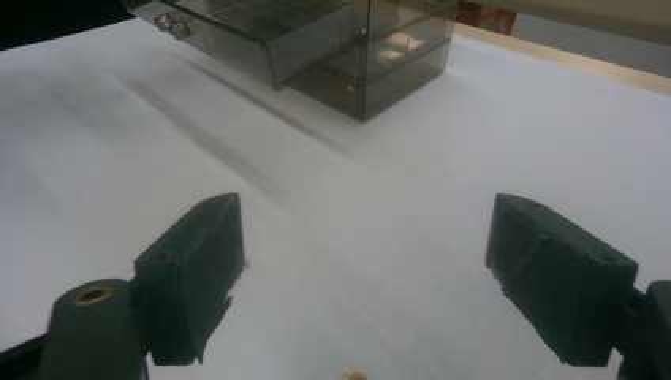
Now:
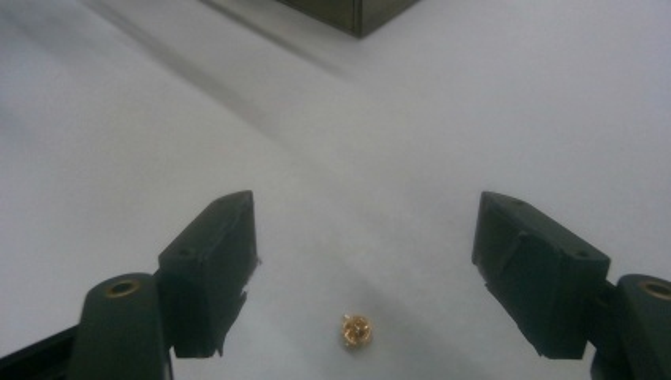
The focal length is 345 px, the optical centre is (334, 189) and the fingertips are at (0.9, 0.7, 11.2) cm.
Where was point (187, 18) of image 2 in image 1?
[213, 99]
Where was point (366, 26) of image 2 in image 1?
[368, 111]
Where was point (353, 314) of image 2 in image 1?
[353, 371]
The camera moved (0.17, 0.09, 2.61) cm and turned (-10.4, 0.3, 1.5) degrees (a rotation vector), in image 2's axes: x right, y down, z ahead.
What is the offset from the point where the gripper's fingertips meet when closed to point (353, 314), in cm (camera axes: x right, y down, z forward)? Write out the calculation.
In image 1: (353, 371)
Lens distortion: small
Without the rotation = (353, 371) rotated by (10.4, -0.3, -1.5) degrees = (353, 297)
Shift in y = 297 − 314 = -17 px
Pixels from centre = 297 − 189 = 108 px
Depth = (focal length × move down − pixels from centre × move ahead) / shift = (345 × 0.09 − 108 × 2.61) / (-17) = (31.05 − 281.88) / (-17) = -250.83 / (-17) = 14.8 cm
Right of the camera = (x − centre x) × depth / focal length = (353 − 334) × 14.8 / 345 = 0.8 cm
Down from the camera = (y − centre y) × depth / focal length = (314 − 189) × 14.8 / 345 = 5.4 cm
Offset = (right, down, depth) − fingertips = (0.8, 5.4, 14.8) − (0.9, 0.7, 11.2) = (-0.1, 4.7, 3.6) cm
Would closing now pinch that exact spot? no
